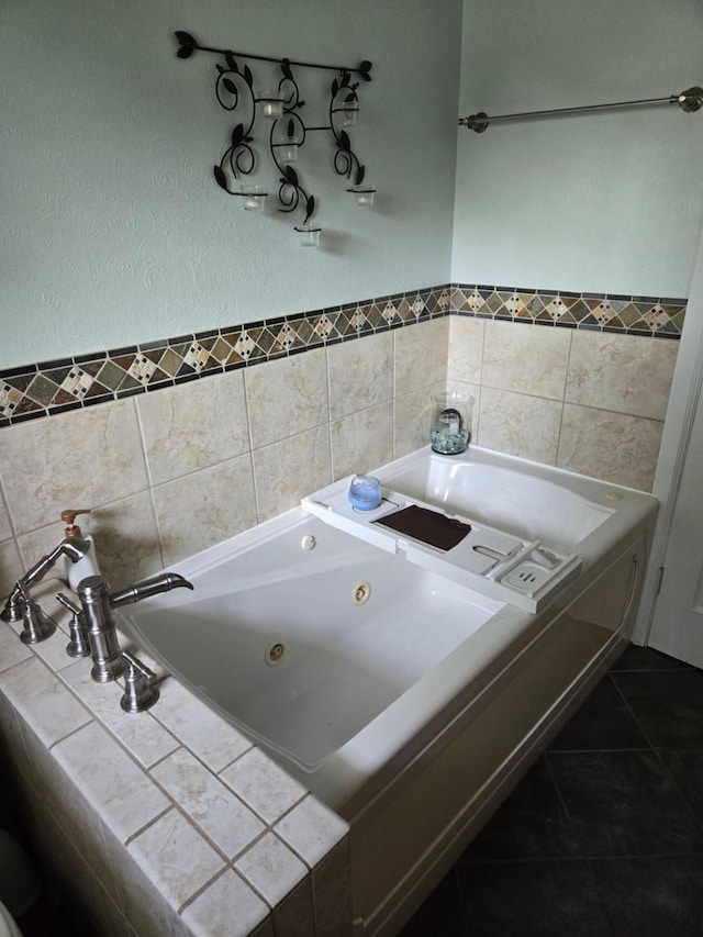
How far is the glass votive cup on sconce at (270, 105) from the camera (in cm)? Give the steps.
Opposite edges: (270, 92), (270, 120)
Actual size ≈ 6.6 cm
Size in pixels = 120 - 92 = 28 px
Focal length ≈ 620 px
Distance from the camera = focal length × actual size / size in pixels = 620 × 6.6 / 28 = 146.1 cm
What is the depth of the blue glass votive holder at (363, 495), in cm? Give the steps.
Opposite edges: (365, 475), (365, 511)
Actual size ≈ 11.6 cm
Size in pixels = 511 - 475 = 36 px
Distance from the camera = focal length × actual size / size in pixels = 620 × 11.6 / 36 = 199.8 cm
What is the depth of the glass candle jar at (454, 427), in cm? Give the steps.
Opposite edges: (453, 391), (448, 455)
Actual size ≈ 24.8 cm
Size in pixels = √((453 - 448)² + (455 - 391)²) = 64 px
Distance from the camera = focal length × actual size / size in pixels = 620 × 24.8 / 64 = 240.2 cm
